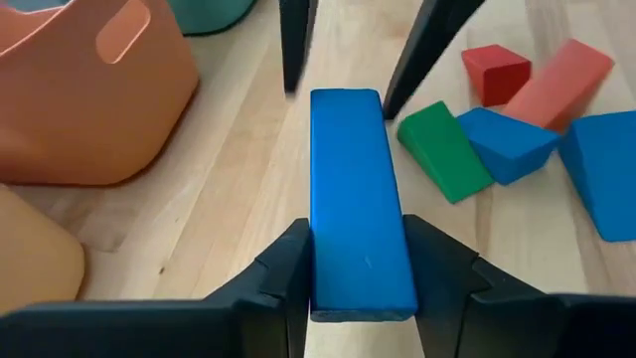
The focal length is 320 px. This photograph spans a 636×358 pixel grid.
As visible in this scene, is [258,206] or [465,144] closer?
[465,144]

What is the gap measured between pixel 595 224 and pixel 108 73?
30.0 cm

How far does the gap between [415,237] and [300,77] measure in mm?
77

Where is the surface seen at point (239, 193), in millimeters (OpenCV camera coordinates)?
(-58, 8, 230)

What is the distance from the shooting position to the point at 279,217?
0.212 m

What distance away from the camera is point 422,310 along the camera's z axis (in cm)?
8.3

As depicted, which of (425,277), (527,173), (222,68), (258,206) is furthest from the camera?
(222,68)

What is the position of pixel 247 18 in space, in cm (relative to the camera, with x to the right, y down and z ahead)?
(-8.5, -19.3, 37.6)

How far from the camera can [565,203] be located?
17.6 cm

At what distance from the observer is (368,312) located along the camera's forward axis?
3.35 inches

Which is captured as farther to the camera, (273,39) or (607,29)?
(273,39)

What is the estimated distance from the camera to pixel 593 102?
207mm

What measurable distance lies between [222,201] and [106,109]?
9.7cm

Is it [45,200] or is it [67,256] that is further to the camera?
[45,200]

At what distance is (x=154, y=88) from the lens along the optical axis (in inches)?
9.86

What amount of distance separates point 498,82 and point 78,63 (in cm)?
26.8

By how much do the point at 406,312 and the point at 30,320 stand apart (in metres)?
0.077

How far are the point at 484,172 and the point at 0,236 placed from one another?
0.266 m

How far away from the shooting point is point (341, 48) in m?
0.302

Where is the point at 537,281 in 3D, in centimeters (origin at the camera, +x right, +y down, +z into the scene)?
(10.7, 4.9, 15.8)

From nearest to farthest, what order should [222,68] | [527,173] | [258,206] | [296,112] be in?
[527,173] < [258,206] < [296,112] < [222,68]

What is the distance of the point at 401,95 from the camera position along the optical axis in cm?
12.6

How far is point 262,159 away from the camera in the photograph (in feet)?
0.800
